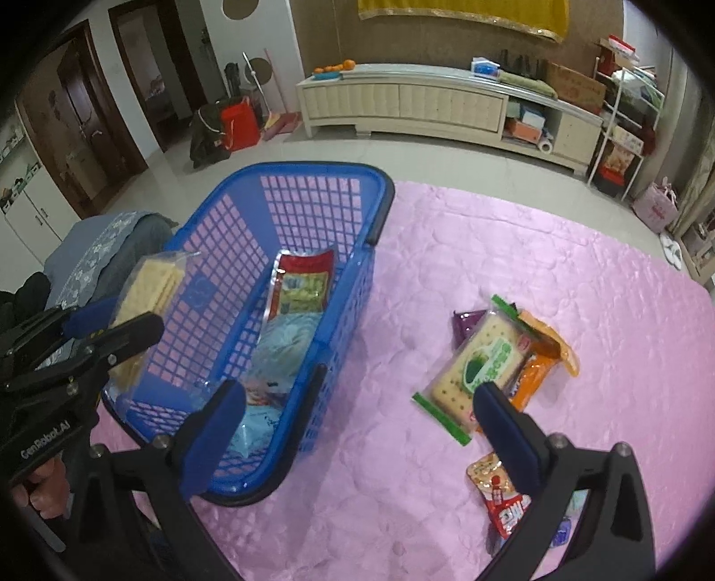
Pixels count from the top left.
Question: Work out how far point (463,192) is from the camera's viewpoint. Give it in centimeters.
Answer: About 39 cm from the camera.

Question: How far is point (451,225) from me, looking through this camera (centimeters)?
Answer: Its depth is about 35 cm.

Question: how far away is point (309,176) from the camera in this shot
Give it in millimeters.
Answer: Around 241 mm.

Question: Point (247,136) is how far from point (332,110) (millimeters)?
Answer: It's about 654 mm.

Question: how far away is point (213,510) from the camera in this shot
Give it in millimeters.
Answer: Maybe 188 mm.

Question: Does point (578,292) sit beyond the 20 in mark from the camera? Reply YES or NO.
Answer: NO

